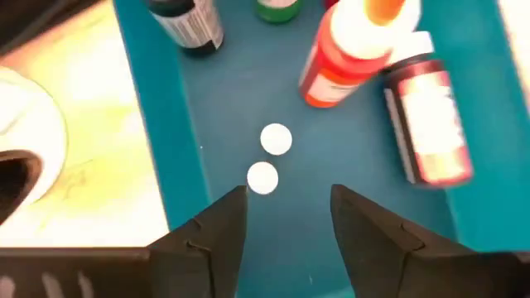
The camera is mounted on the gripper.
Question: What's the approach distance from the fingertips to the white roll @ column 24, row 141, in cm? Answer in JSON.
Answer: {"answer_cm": 7.7}

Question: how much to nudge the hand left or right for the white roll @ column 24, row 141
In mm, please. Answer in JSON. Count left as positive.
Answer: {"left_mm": 177}

